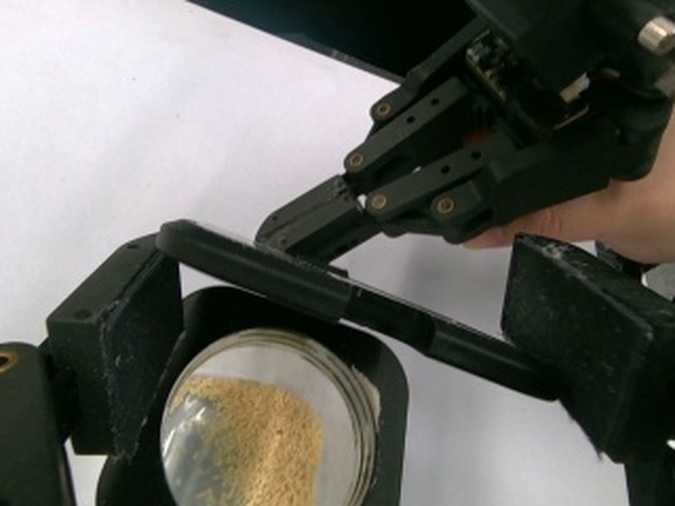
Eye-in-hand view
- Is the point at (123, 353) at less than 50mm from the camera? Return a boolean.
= False
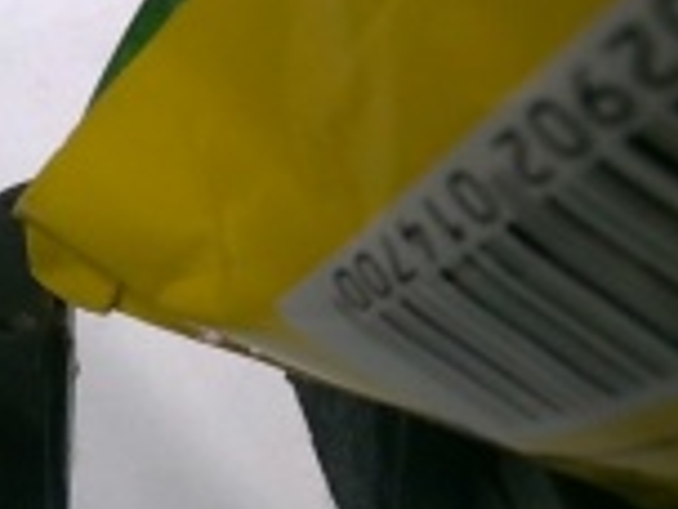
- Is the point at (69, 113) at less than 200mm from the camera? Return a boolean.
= False
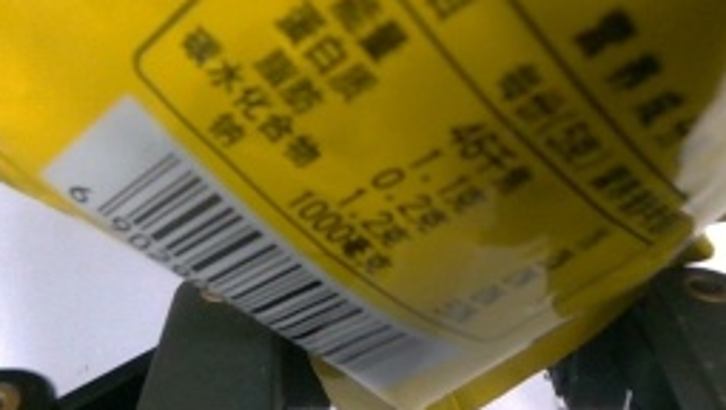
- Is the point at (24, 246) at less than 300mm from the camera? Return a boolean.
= True
